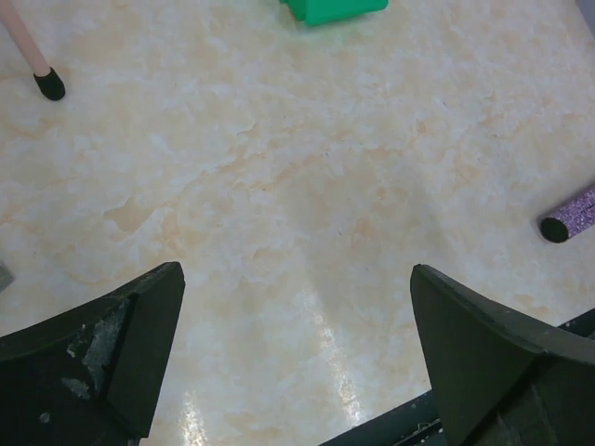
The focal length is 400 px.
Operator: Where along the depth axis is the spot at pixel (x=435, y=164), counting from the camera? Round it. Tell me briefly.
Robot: 48 cm from the camera.
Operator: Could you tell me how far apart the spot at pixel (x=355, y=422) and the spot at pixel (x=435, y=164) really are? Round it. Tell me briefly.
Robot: That's roughly 30 cm.
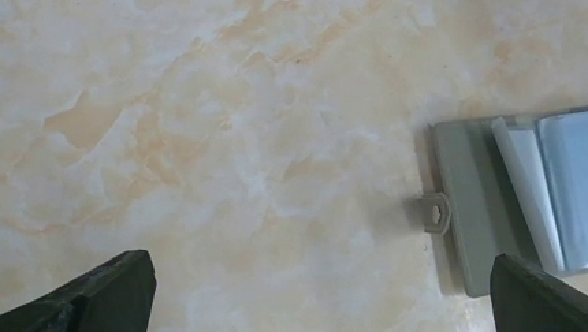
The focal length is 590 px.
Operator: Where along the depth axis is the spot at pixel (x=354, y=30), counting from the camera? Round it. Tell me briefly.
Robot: 37 cm from the camera.
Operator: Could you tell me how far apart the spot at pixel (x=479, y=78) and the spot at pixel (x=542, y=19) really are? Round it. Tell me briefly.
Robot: That's roughly 6 cm.
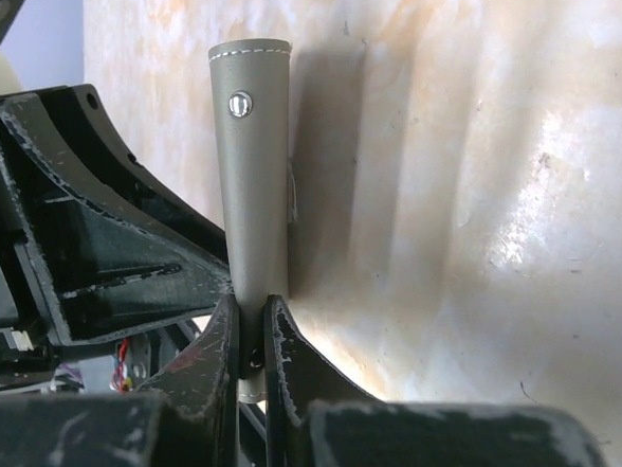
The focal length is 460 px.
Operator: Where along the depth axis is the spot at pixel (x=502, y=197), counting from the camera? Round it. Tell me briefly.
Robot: 12 cm from the camera.
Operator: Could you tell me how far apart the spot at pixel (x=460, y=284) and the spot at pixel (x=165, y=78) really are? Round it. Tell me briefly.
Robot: That's roughly 26 cm.
